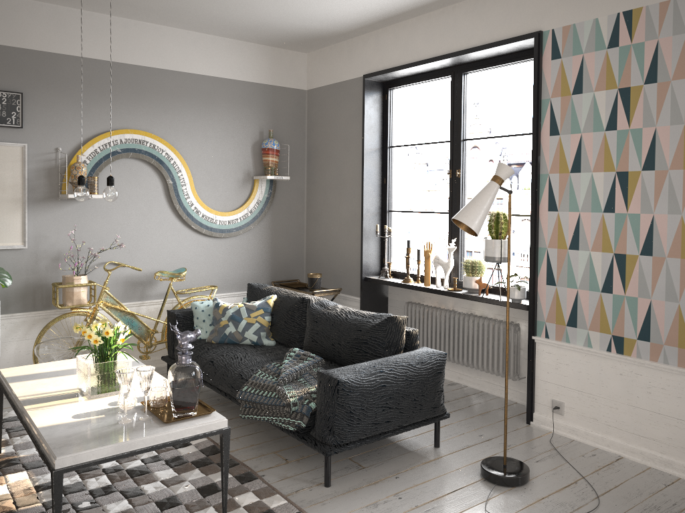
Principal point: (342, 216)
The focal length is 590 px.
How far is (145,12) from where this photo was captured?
15.8 feet

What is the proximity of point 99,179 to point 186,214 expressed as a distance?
31.6 inches

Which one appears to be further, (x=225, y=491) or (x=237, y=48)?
(x=237, y=48)

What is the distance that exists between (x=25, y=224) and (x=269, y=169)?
2.13 meters

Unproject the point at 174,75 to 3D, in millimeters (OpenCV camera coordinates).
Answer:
(-1491, -1245, 5246)

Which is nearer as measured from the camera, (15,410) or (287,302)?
(15,410)

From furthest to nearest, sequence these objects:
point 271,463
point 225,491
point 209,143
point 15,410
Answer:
point 209,143 > point 271,463 > point 15,410 > point 225,491

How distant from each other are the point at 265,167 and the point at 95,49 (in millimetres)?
1753

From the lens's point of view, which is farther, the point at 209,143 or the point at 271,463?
the point at 209,143

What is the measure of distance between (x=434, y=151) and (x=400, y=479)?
4468cm

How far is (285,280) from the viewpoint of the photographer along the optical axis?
5.95 m

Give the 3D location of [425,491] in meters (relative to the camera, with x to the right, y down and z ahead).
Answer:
(0.43, 1.41, 3.04)

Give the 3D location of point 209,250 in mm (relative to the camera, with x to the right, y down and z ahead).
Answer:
(-1239, 323, 5494)

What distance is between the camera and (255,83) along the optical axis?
5.74 m

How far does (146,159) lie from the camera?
508 cm

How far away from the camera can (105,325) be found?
3104 mm

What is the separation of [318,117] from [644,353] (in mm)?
3683

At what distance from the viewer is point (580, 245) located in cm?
371

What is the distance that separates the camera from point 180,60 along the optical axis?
5278mm

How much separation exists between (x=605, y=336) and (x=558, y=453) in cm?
76

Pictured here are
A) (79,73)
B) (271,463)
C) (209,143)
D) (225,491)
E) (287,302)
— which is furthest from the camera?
(209,143)

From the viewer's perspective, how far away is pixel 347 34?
5373 mm

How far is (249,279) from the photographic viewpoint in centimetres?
576
